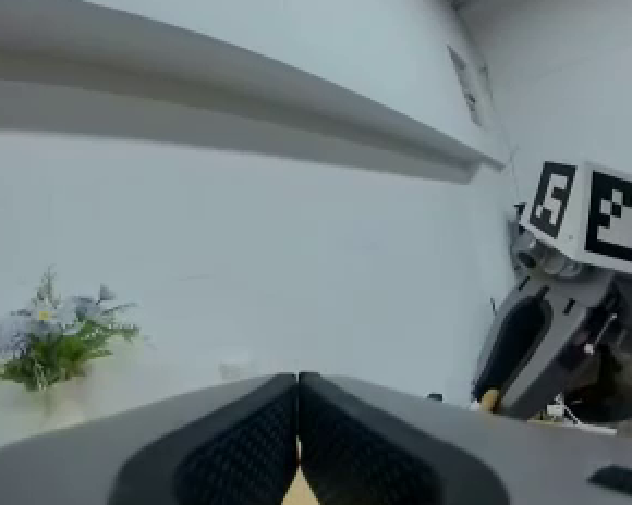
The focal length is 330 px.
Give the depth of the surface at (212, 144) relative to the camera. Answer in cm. 67.3
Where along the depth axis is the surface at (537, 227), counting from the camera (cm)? 23.2
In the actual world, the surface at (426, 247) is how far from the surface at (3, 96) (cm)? 143.7
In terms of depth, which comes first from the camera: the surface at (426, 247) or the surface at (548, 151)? surface at (426, 247)
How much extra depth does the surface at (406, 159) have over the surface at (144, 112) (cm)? 81.6
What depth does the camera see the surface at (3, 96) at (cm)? 36.8
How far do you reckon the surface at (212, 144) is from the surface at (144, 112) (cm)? 16.2
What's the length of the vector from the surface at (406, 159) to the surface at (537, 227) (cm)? 122.9
